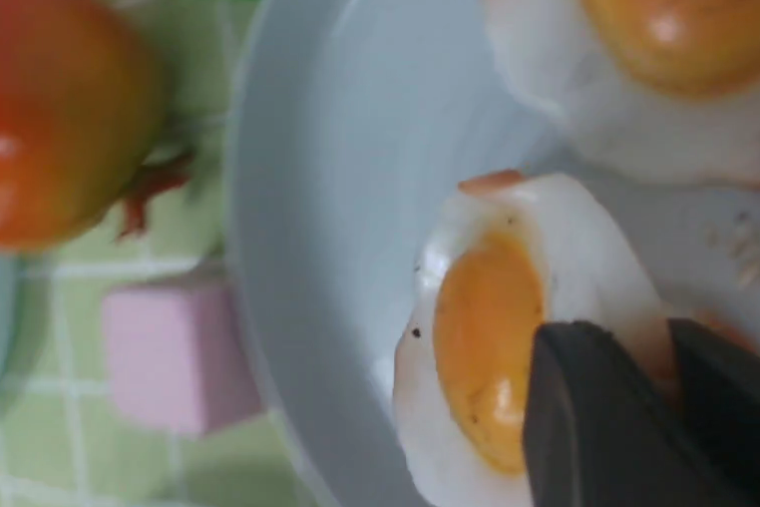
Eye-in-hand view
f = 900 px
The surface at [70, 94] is 2 inches above the table.
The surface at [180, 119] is 0 inches above the table.
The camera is 7 inches above the table.
